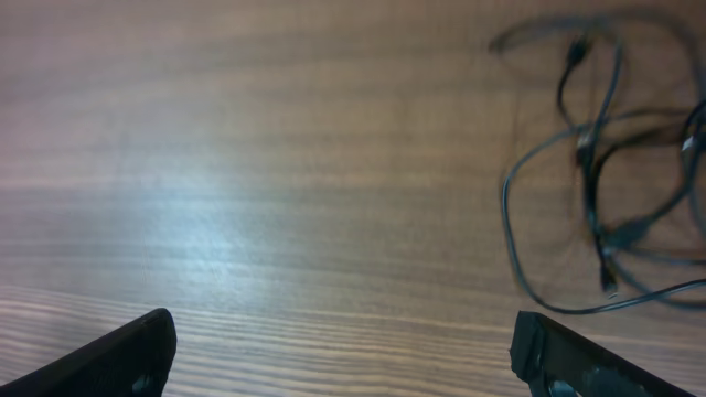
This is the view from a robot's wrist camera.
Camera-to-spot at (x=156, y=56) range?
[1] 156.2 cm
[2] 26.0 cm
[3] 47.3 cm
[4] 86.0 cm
3
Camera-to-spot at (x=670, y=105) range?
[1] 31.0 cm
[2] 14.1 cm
1
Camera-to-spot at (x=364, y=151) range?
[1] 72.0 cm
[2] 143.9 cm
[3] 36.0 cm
3
